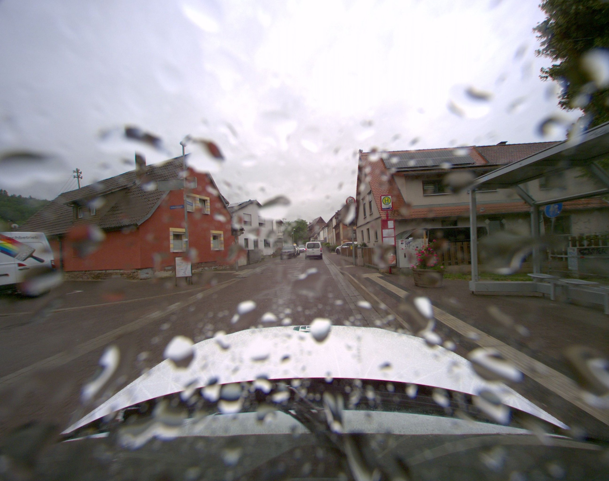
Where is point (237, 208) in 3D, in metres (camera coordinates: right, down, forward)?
(-8.53, -3.56, 27.16)

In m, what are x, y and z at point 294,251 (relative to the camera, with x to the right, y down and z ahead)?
(-1.70, 1.49, 27.32)

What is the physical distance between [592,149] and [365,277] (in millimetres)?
5908

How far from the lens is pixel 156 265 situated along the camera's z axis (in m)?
12.3

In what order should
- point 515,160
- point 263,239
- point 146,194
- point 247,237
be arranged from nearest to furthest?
1. point 515,160
2. point 146,194
3. point 247,237
4. point 263,239

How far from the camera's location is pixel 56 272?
29.7 ft

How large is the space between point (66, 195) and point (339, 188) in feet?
87.0

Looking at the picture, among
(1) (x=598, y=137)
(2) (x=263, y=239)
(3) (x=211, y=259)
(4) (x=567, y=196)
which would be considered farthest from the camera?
(2) (x=263, y=239)

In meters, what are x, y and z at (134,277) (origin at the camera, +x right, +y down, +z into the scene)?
(-9.06, 1.97, 11.83)

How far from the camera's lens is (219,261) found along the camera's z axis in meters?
16.6

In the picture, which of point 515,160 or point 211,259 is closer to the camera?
point 515,160

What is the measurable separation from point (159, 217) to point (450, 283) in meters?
14.0

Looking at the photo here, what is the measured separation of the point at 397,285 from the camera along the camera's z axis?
628 cm

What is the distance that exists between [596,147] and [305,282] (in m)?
7.73

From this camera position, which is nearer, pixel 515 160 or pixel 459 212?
pixel 515 160

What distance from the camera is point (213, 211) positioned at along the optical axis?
16.3m

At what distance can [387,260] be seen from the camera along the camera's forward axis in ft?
28.9

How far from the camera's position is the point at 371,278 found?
7.91 metres

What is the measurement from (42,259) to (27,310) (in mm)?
2700

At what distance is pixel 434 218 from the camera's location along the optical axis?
43.8ft

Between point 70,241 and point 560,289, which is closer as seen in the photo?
point 560,289

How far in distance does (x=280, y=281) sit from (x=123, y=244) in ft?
30.1

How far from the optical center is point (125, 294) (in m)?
8.56
